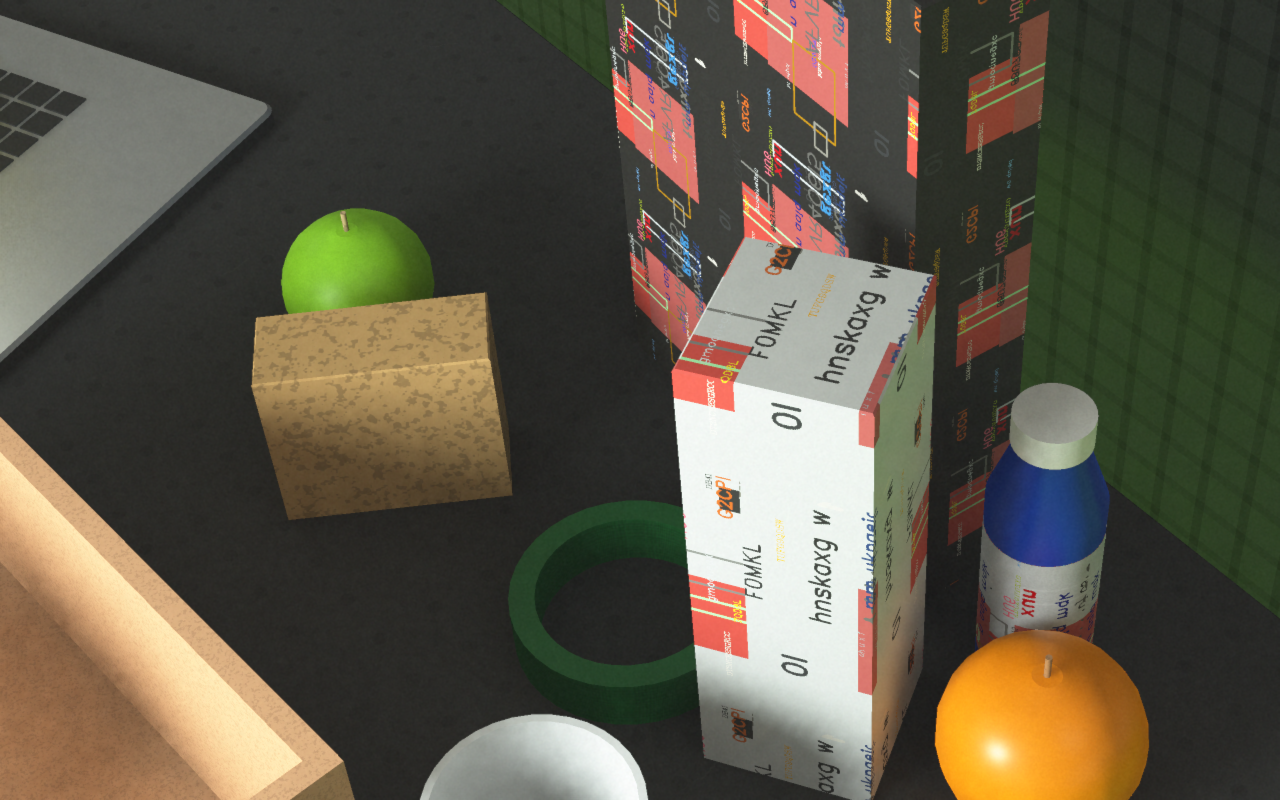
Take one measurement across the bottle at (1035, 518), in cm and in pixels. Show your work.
Physical size ~ 4.4 cm
Endpoints: (983, 514), (1106, 524)
Size in the image = sqrt((1106 - 983)**2 + (524 - 514)**2) = 123 px
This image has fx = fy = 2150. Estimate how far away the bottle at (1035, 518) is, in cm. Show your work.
Distance = focal length * physical size / size in the image = 2150 * 4.4 / 123 = 76.9 cm
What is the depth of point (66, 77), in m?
1.159
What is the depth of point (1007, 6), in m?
0.687
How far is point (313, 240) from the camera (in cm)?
96.9
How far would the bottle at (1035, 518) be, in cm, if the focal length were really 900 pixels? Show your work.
Distance = focal length * physical size / size in the image = 900 * 4.4 / 123 = 32.2 cm
